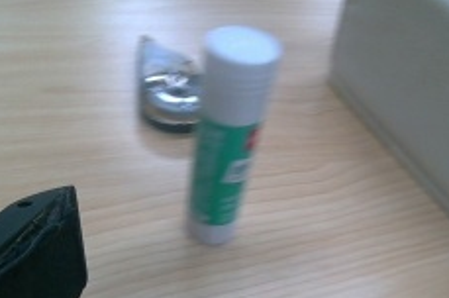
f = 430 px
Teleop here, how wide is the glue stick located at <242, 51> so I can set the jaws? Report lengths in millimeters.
23
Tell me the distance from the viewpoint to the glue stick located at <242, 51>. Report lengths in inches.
5.5
